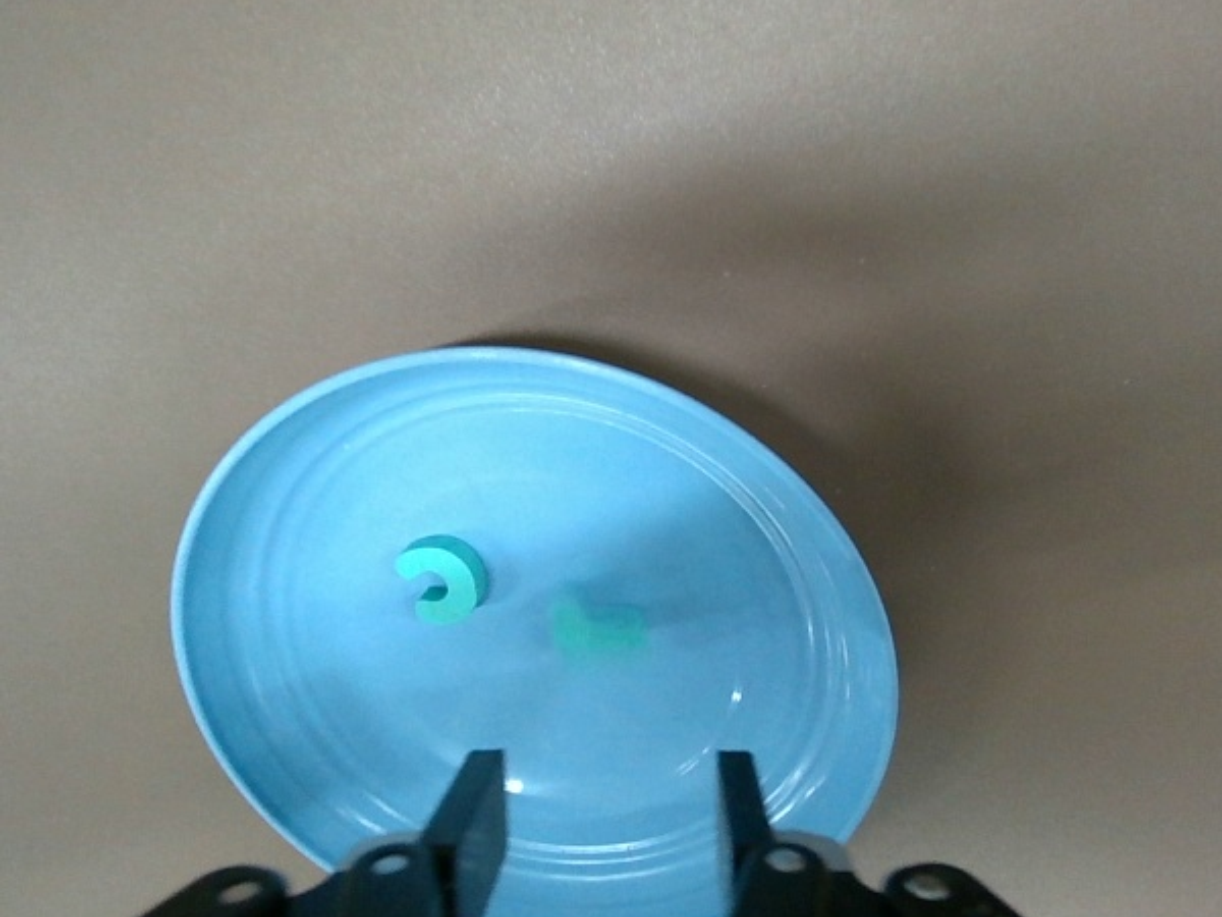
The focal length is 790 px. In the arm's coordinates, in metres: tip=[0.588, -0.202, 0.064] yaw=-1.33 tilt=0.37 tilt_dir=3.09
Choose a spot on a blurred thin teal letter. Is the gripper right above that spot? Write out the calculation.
Blurred thin teal letter: at (595, 630)
Going straight down, the gripper lands at: (644, 620)
Error right in the picture ≈ -0.013 m
Error up in the picture ≈ -0.004 m
Picture right, in the arm's axes = (cos(yaw), sin(yaw)) = (cos(-1.33), sin(-1.33)) = (0.238, -0.971)
Picture up, in the arm's axes = (-sin(yaw), cos(yaw)) = (0.971, 0.238)
Move = error right * picture right + error up * picture up = -0.013 * (0.238, -0.971) + (-0.004) * (0.971, 0.238) = (-0.007, 0.012) m
Target = tip + move = (0.588, -0.202) + (-0.007, 0.012) = (0.581, -0.190) m
Distance to move = sqrt((-0.007)^2 + 0.012^2) = 0.014 m
Lined up (within 0.02 m)? 0.014 < 0.02, so yes
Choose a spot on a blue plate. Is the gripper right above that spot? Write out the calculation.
Blue plate: at (267, 526)
Going straight down, the gripper lands at: (644, 620)
Error right in the picture ≈ -0.100 m
Error up in the picture ≈ 0.030 m
Picture right, in the arm's axes = (cos(yaw), sin(yaw)) = (cos(-1.33), sin(-1.33)) = (0.238, -0.971)
Picture up, in the arm's axes = (-sin(yaw), cos(yaw)) = (0.971, 0.238)
Move = error right * picture right + error up * picture up = -0.100 * (0.238, -0.971) + 0.030 * (0.971, 0.238) = (0.005, 0.104) m
Target = tip + move = (0.588, -0.202) + (0.005, 0.104) = (0.593, -0.098) m
Distance to move = sqrt(0.005^2 + 0.104^2) = 0.104 m
Lined up (within 0.02 m)? 0.104 >= 0.02, so no
